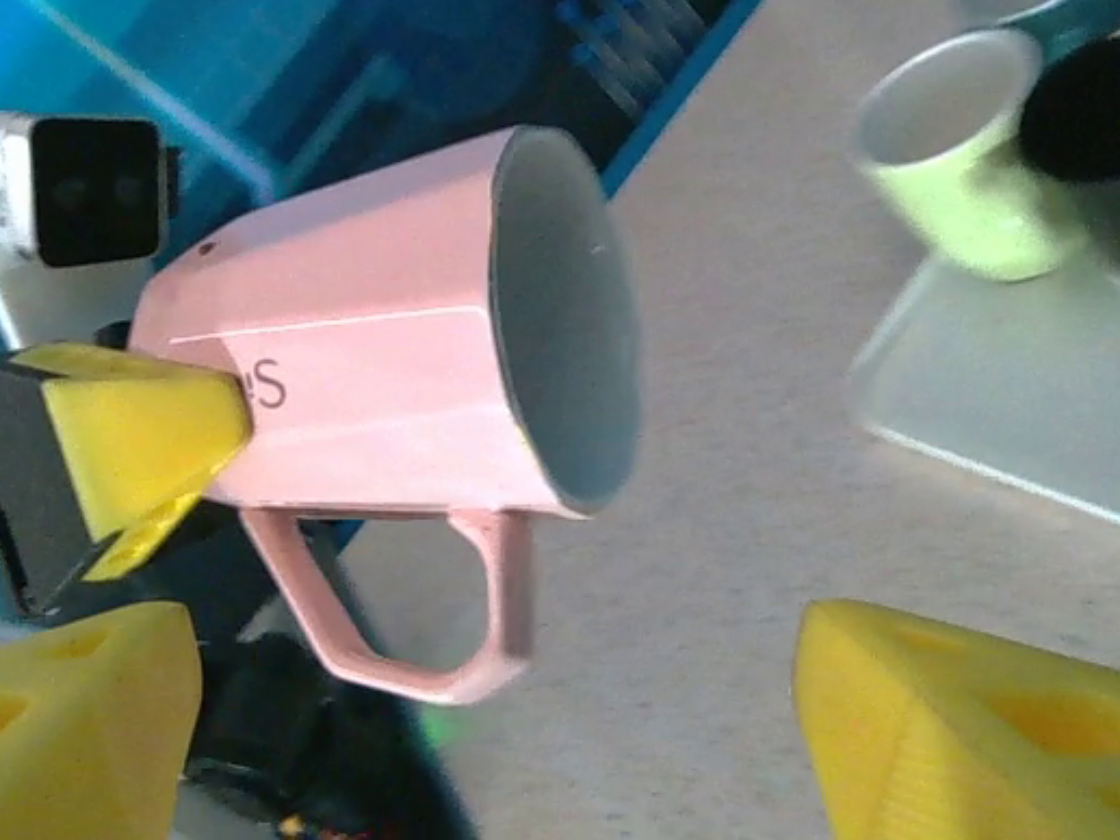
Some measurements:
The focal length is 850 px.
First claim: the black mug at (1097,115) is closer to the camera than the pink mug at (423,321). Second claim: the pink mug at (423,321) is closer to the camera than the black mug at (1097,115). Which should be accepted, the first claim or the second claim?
The second claim.
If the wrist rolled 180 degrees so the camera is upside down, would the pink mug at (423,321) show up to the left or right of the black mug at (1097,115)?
Right.
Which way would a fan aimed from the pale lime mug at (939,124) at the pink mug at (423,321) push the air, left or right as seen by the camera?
Left.
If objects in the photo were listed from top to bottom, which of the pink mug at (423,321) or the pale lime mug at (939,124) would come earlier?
The pale lime mug.
